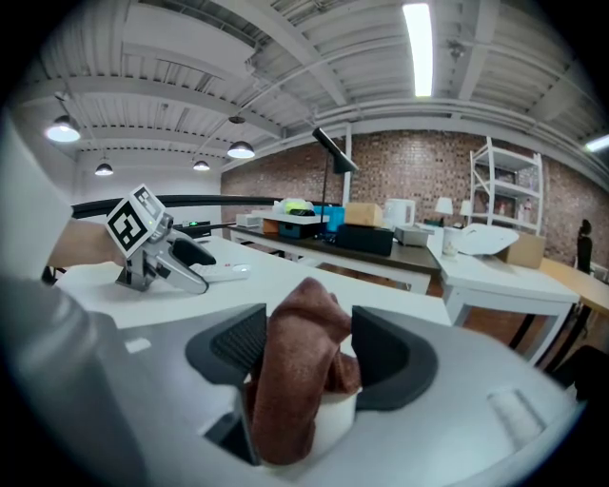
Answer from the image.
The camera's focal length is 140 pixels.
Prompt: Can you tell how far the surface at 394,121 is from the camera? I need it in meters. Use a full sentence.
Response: Looking through the camera, the surface at 394,121 is about 1.878 meters away.

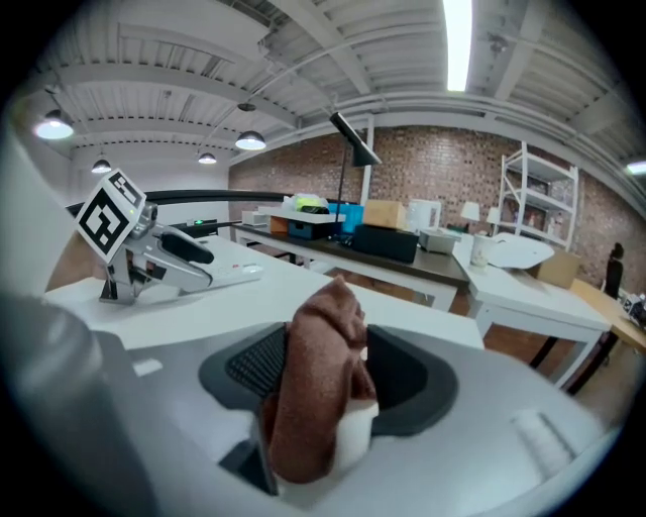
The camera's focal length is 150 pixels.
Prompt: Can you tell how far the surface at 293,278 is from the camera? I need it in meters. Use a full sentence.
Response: Looking through the camera, the surface at 293,278 is about 0.270 meters away.

